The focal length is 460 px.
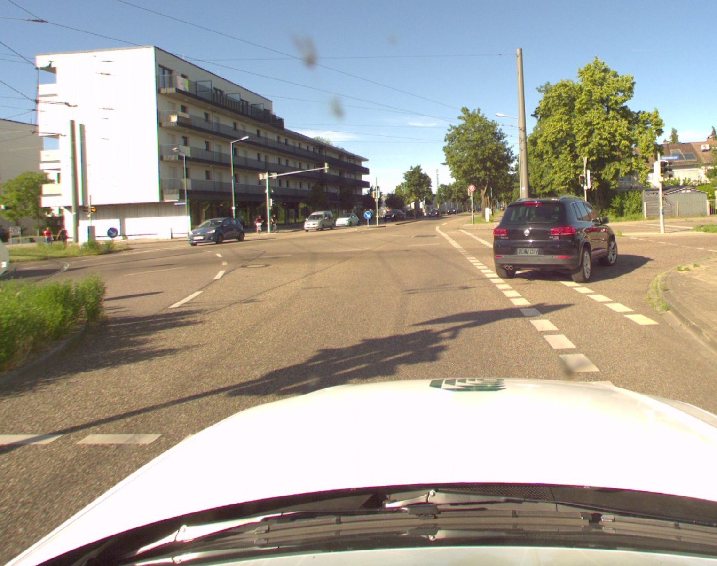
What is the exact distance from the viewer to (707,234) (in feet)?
51.2

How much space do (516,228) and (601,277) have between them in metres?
2.20

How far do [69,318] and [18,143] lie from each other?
65045mm

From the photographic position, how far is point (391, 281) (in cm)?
941

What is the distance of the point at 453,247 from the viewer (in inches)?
641

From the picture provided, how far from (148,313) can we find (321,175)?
66.5 metres

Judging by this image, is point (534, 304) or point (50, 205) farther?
point (50, 205)

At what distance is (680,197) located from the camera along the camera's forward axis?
25.2 meters

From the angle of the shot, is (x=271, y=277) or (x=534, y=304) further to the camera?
(x=271, y=277)

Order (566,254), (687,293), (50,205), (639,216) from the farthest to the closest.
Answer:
(50,205) → (639,216) → (566,254) → (687,293)

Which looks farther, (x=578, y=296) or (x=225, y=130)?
(x=225, y=130)

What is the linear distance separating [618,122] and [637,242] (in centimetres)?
1507

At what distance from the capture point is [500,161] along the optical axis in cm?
4715

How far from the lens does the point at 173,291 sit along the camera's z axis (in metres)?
9.85

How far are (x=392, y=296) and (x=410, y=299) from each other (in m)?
0.40

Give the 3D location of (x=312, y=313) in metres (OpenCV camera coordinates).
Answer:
(-0.59, 0.40, 7.11)

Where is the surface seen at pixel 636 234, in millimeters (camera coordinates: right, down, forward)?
(11713, -1849, 17269)

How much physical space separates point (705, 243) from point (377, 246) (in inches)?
457

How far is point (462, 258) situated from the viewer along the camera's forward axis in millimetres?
12775

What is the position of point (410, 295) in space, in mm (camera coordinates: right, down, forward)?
(926, 203, 7925)

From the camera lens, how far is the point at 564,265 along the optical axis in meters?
7.63

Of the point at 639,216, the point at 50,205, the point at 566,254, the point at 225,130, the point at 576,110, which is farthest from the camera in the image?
the point at 225,130

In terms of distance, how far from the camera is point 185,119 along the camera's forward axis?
43.0 m
